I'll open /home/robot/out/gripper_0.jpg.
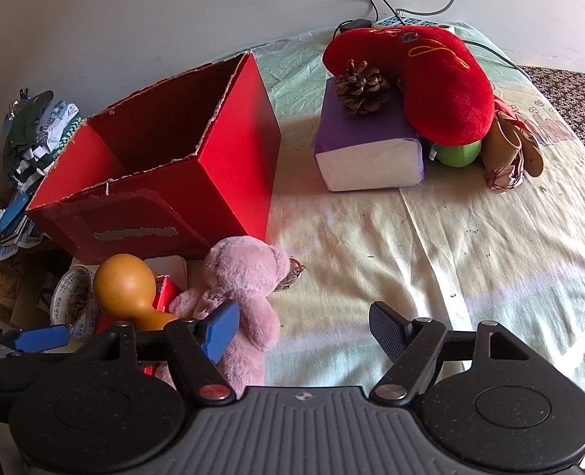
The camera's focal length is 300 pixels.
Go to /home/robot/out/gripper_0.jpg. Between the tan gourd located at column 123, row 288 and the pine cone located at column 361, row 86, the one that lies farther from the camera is the pine cone.
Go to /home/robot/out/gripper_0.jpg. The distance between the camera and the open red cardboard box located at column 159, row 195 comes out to 8.5 inches.
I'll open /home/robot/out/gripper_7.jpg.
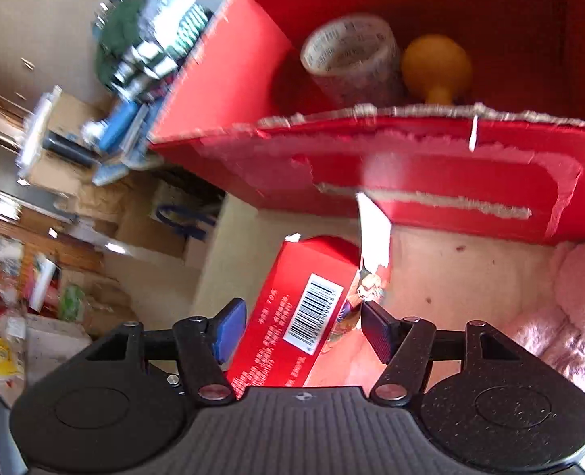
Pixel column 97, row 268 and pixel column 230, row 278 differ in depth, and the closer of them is pixel column 230, row 278.
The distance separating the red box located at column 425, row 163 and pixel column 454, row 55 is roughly 4.9 inches.
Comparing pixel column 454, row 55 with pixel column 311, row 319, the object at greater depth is pixel column 454, row 55.
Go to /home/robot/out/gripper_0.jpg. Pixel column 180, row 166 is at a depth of 7.6 inches.
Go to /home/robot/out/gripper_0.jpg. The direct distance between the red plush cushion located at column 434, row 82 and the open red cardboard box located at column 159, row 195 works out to 9.2 inches.
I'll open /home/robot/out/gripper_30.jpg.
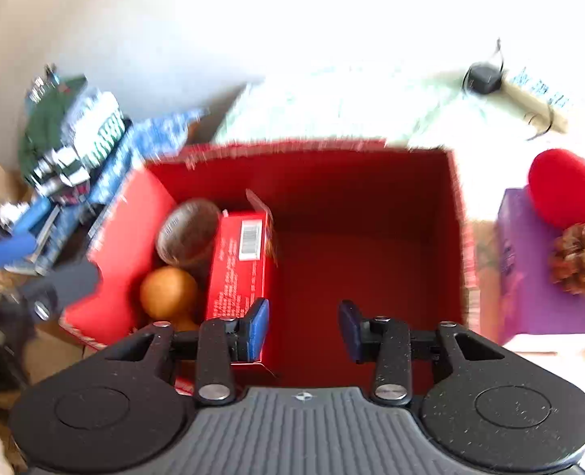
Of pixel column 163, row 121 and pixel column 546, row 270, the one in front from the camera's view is pixel column 546, row 270.
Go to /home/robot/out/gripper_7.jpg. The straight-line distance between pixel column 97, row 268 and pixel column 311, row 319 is 101.2 inches.
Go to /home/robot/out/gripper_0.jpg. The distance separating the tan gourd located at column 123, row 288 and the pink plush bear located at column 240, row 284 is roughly 3.6 inches.
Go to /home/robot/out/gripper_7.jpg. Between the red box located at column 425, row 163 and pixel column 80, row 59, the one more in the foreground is the red box located at column 425, row 163.
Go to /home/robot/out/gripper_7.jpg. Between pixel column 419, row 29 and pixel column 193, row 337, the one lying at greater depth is pixel column 419, row 29.
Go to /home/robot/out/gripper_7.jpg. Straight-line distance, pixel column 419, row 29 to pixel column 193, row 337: 11.3 inches.
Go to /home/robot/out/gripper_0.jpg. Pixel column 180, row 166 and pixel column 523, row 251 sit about 11.2 inches from each other.
